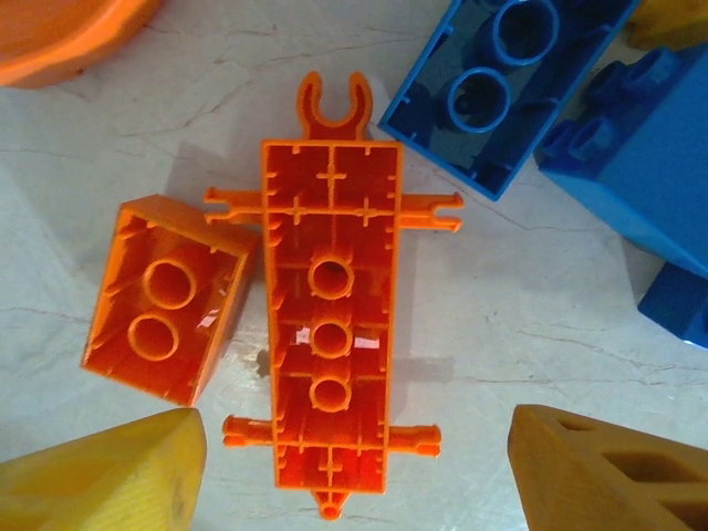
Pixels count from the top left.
> From the camera's view, compared with the blue lego near (500, 66), is the blue brick near (675, 303) right or left?
Right
> Up or down in the image: which way must the blue lego near (500, 66) move to reach the blue brick near (675, 303)?
Down
> Moving 7 cm along the pointing direction, do the gripper's fingertips overshoot the blue brick near (675, 303)? Yes or no?
Yes
